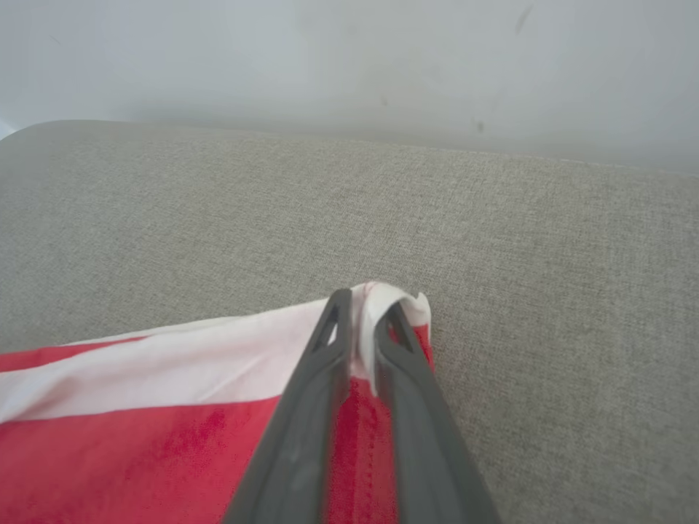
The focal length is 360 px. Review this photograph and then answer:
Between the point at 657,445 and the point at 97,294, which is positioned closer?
the point at 657,445

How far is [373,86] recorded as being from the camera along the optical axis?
325mm

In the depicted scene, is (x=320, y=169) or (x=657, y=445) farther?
(x=320, y=169)

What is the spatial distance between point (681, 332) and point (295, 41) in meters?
0.349

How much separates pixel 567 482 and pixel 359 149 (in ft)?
0.619

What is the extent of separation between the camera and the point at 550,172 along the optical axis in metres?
0.160

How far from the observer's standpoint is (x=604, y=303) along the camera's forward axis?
4.46 inches

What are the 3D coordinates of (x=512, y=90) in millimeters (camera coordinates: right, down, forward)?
(125, -131, 267)

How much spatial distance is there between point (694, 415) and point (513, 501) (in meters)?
0.057

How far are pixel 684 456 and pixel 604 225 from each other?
3.38 inches

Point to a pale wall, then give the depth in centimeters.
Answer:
(376, 59), 30.3 centimeters

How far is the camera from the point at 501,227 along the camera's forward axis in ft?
0.486

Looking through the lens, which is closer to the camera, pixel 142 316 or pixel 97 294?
pixel 142 316

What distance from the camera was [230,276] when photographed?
17.6cm

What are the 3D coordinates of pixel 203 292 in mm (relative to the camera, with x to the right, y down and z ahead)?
(-69, 15, 175)

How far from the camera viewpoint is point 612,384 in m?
0.097

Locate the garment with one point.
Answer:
(127, 422)

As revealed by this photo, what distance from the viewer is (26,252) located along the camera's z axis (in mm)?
257

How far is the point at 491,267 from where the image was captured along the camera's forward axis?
0.136 meters
